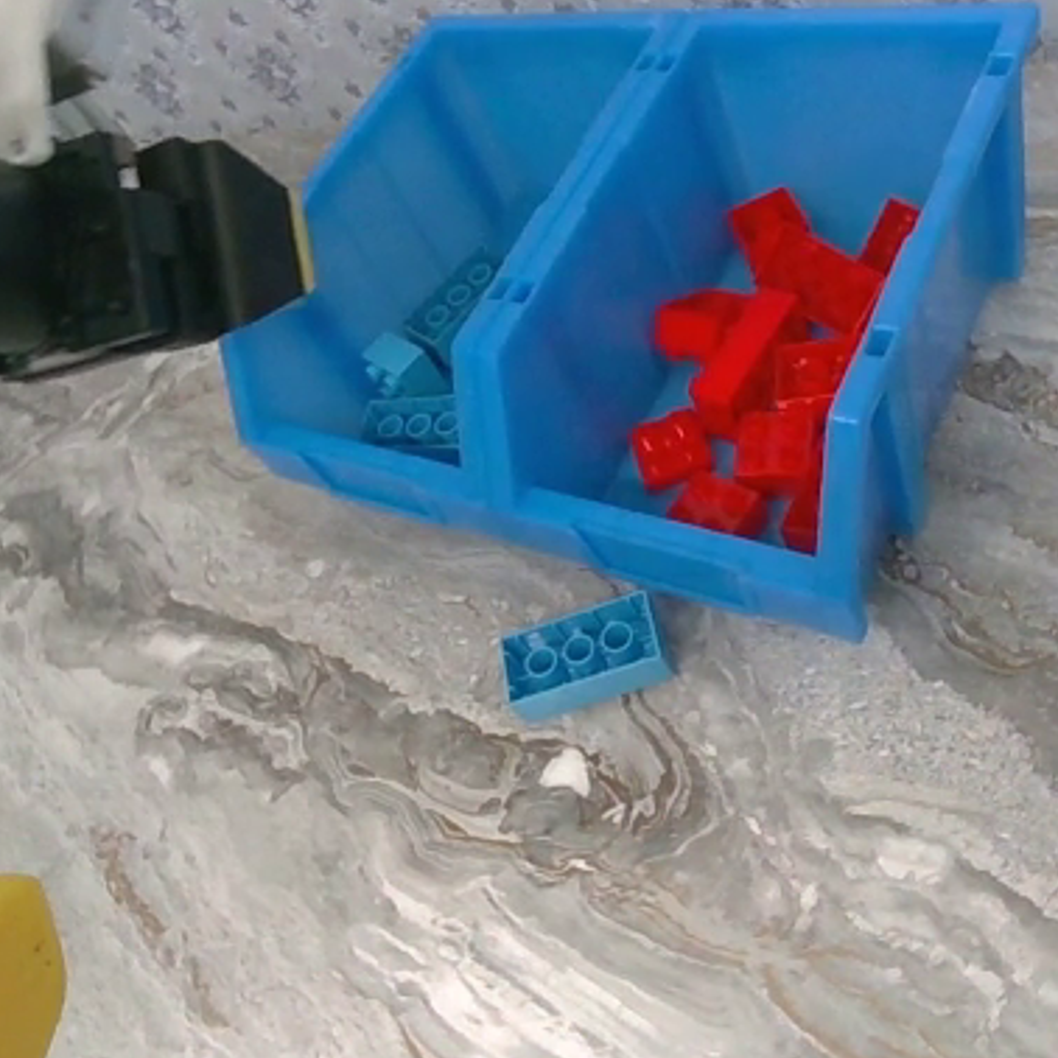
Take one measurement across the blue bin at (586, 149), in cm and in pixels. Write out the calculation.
True size: about 24.5 cm
Opposite edges: (549, 550), (710, 14)
Size in pixels = sqrt((710 - 549)^2 + (550 - 14)^2) = 560 px
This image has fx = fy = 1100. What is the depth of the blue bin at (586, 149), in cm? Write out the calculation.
Distance = focal length * true size / size in pixels = 1100 * 24.5 / 560 = 48.1 cm
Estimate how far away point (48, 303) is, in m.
0.32
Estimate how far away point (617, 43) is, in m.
0.51
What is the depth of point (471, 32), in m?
0.55
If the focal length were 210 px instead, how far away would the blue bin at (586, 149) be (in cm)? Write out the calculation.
Distance = focal length * true size / size in pixels = 210 * 24.5 / 560 = 9.2 cm
